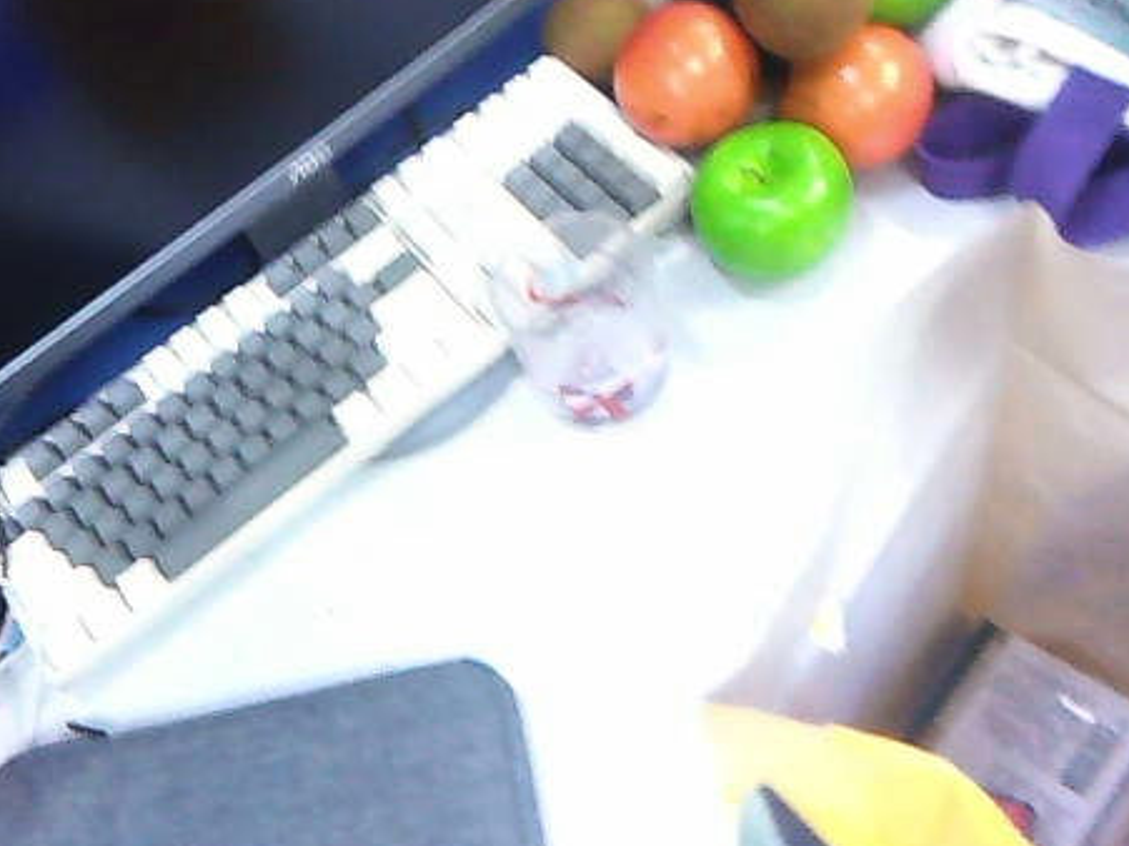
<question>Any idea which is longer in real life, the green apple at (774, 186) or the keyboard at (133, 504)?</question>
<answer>the keyboard</answer>
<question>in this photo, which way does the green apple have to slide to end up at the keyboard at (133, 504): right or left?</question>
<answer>left</answer>
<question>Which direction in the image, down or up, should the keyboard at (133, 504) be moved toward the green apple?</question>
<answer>up</answer>
